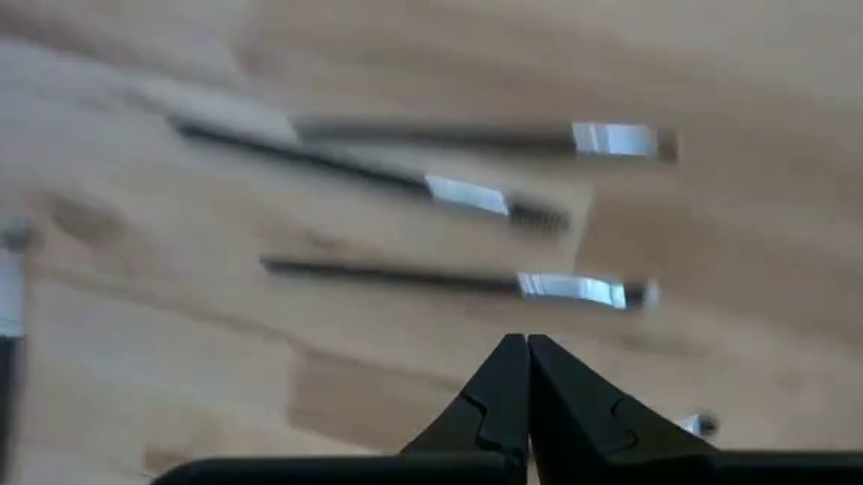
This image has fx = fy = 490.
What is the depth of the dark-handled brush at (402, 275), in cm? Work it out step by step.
Physical span ≈ 16.0 cm
Opposite edges: (264, 265), (658, 296)
Span in the image = √((658 - 264)² + (296 - 265)²) = 395 px
Depth = focal length × physical span / span in the image = 490 × 16.0 / 395 = 19.8 cm
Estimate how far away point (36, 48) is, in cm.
18.9
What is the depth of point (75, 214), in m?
0.202
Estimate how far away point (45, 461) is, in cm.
22.8
